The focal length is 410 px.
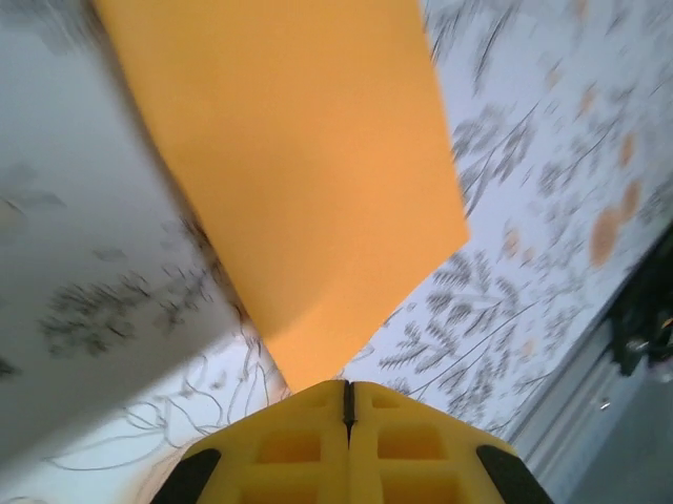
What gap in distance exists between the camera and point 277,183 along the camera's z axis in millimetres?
111

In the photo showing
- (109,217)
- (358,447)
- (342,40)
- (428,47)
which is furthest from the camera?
(428,47)

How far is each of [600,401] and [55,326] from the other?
35.1 cm

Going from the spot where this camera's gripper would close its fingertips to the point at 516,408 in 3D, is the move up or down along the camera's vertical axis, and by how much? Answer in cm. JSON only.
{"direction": "down", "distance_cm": 5.4}

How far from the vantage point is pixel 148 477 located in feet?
0.351

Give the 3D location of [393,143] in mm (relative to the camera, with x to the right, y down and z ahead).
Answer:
(18, -36, 135)

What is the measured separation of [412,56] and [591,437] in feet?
1.045

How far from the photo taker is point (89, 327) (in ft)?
0.302

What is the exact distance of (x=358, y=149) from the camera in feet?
0.415

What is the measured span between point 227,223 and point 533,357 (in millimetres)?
196

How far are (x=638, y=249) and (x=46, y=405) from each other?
0.356 metres

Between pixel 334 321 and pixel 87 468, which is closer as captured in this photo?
pixel 87 468

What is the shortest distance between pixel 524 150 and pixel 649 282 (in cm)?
20.4

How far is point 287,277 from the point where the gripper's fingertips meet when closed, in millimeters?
40

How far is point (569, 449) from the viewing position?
0.937 ft

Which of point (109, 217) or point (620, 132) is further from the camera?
point (620, 132)

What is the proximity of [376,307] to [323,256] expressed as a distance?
3.2 cm

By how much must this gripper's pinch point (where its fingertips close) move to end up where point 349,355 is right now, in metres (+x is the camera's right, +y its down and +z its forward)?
(0.001, 0.001, 0.046)

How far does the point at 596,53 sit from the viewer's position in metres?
0.207

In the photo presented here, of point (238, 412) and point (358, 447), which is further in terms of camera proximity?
point (238, 412)

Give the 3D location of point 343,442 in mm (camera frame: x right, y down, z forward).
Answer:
(1, 30, 65)

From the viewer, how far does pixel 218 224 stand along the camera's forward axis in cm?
10.3

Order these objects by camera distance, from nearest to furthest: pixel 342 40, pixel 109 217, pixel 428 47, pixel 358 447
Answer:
pixel 358 447
pixel 109 217
pixel 342 40
pixel 428 47

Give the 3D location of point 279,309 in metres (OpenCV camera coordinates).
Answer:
(-0.018, 0.016, 0.118)

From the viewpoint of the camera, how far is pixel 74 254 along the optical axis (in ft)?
0.288

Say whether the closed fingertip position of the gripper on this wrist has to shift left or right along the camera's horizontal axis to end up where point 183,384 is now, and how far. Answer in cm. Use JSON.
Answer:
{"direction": "left", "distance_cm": 4.3}

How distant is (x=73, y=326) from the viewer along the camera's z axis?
0.296ft
